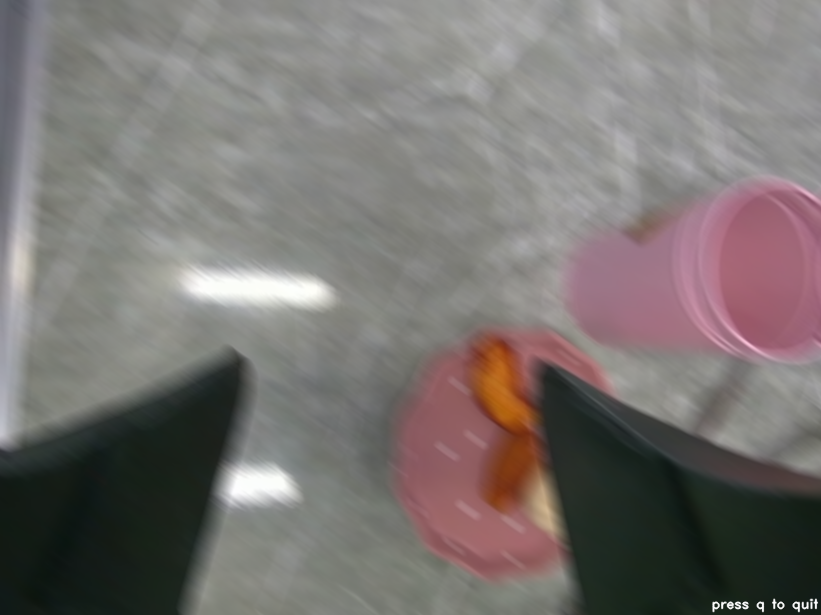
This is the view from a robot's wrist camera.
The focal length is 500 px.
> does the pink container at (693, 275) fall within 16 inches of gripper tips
yep
